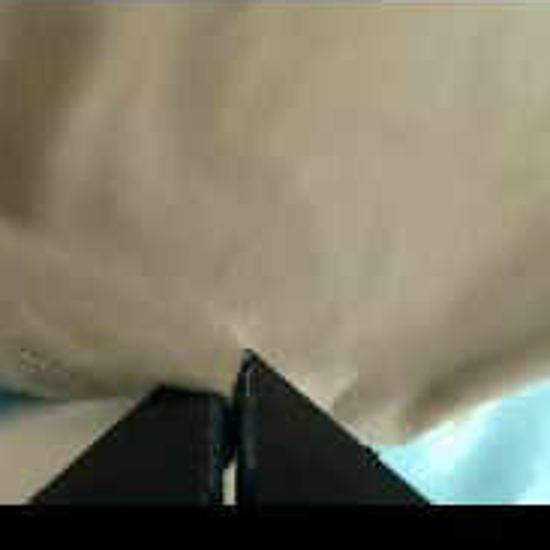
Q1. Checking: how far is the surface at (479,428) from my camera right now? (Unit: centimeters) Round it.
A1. about 57 cm

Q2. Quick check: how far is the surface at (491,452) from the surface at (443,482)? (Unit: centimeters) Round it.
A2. about 7 cm

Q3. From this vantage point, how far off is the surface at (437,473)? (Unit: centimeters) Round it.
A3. about 54 cm

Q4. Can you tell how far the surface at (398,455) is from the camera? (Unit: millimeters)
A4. about 482 mm

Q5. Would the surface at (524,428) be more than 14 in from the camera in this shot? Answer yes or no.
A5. yes

